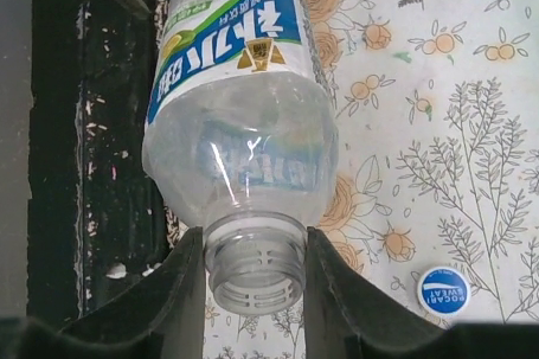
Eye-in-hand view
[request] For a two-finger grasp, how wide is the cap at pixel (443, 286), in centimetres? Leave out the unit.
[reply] 2.9
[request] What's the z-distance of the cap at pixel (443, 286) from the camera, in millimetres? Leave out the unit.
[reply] 271
